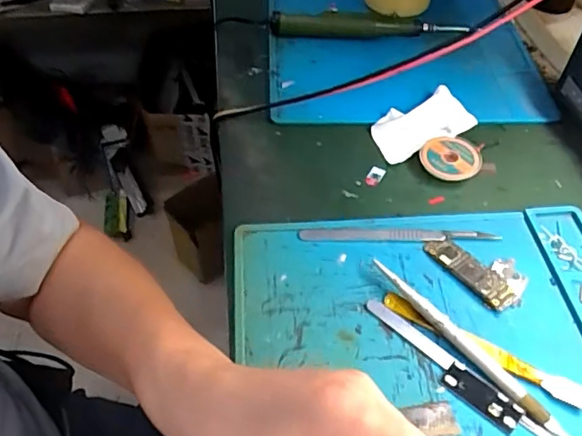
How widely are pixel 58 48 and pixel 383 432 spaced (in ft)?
5.20

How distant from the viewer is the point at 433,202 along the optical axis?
1.274 feet

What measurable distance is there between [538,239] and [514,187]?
53 mm

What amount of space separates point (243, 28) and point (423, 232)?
0.29 meters

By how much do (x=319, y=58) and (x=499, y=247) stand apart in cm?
25.7

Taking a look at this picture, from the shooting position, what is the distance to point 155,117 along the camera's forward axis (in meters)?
1.27

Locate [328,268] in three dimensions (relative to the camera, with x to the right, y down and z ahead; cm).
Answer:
(2.4, 3.3, 34.6)

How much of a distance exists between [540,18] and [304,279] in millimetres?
365

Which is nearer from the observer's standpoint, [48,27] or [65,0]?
[65,0]

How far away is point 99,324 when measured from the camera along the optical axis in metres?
0.32

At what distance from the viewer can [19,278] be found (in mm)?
341

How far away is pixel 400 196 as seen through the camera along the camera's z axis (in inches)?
15.60

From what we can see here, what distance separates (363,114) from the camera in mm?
446

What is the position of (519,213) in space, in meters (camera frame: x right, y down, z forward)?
(0.161, -0.003, 0.377)

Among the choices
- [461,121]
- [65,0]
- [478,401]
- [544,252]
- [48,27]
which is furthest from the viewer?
[48,27]

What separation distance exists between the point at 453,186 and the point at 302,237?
0.12 m

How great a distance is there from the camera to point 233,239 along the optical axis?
1.184 feet

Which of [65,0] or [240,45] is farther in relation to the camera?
[65,0]

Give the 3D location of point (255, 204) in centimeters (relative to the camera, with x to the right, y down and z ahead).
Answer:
(-2.6, -1.0, 39.0)

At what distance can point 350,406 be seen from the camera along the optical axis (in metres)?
0.21

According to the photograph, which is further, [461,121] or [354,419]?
[461,121]

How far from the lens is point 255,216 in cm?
37.5

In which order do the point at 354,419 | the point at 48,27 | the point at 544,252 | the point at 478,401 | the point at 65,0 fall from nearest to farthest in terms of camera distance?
the point at 354,419
the point at 478,401
the point at 544,252
the point at 65,0
the point at 48,27
